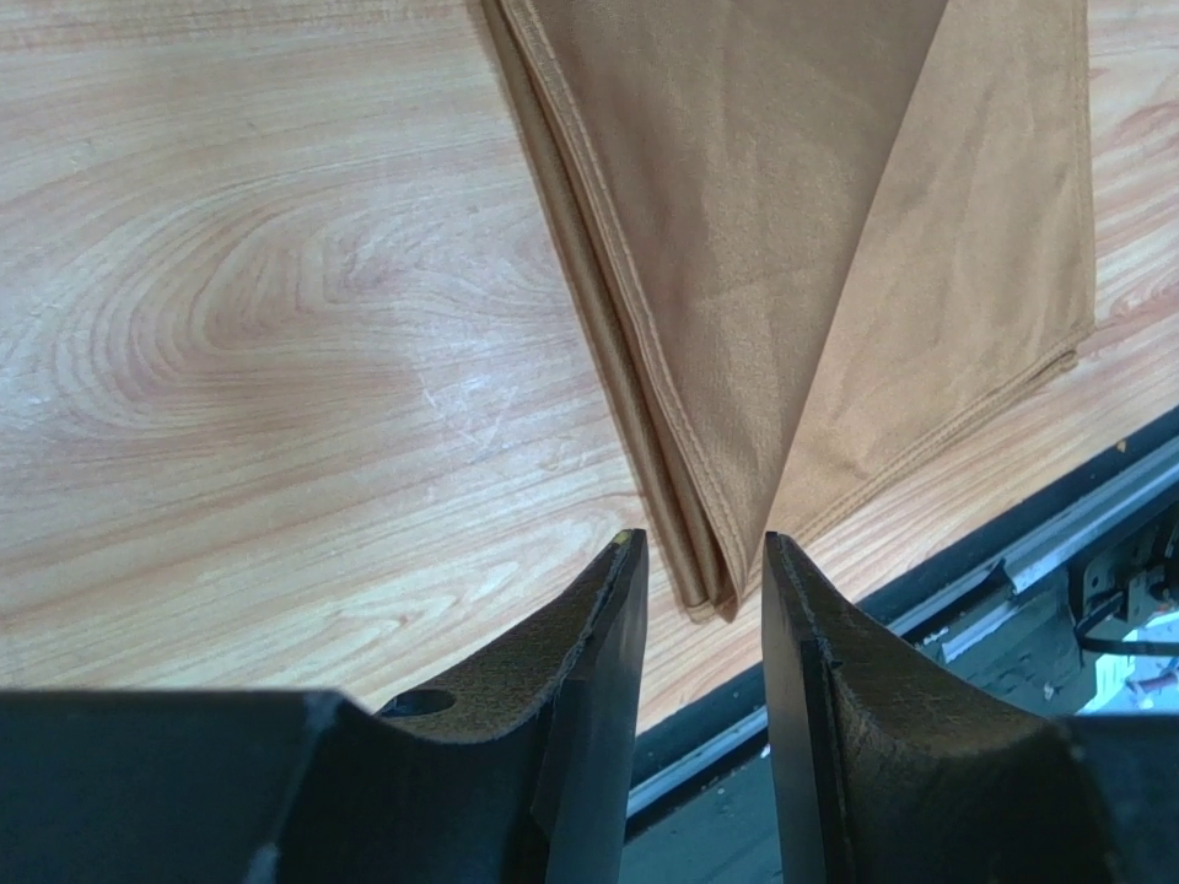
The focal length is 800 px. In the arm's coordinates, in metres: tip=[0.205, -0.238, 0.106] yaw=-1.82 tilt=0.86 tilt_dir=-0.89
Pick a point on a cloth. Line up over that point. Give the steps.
Cloth: at (710, 112)
Where the gripper would land: (506, 451)
Gap right in the image: about 0.068 m
Gap up in the image: about 0.099 m
Image right, in the arm's axes = (cos(yaw), sin(yaw)) = (cos(-1.82), sin(-1.82)) = (-0.247, -0.969)
Image up, in the arm's axes = (-sin(yaw), cos(yaw)) = (0.969, -0.247)
Move = gap right * image right + gap up * image up = 0.068 * (-0.247, -0.969) + 0.099 * (0.969, -0.247) = (0.079, -0.090) m
Target = tip + move = (0.205, -0.238) + (0.079, -0.090) = (0.284, -0.328) m
Distance to move = sqrt(0.079^2 + (-0.090)^2) = 0.120 m
Already lined up (within 0.02 m)? 0.120 >= 0.02, so no
